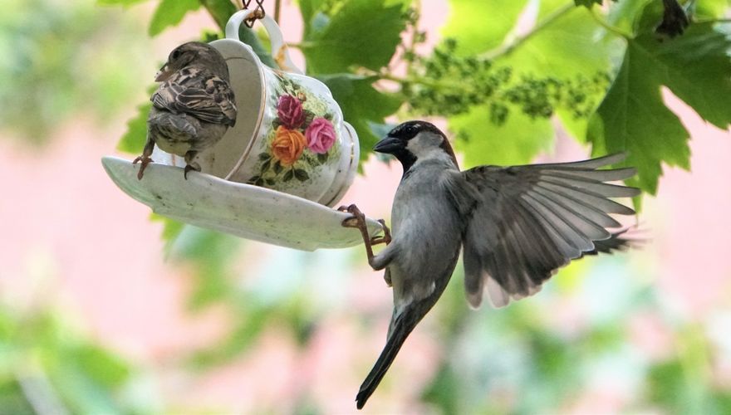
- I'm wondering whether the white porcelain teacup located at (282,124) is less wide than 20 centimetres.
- yes
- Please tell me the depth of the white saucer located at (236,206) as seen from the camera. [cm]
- 65.0 centimetres
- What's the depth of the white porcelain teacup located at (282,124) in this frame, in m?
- 0.703 metres
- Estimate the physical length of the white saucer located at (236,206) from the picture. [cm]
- 13.6 centimetres
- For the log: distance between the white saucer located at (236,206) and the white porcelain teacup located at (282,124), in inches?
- 2.8 inches
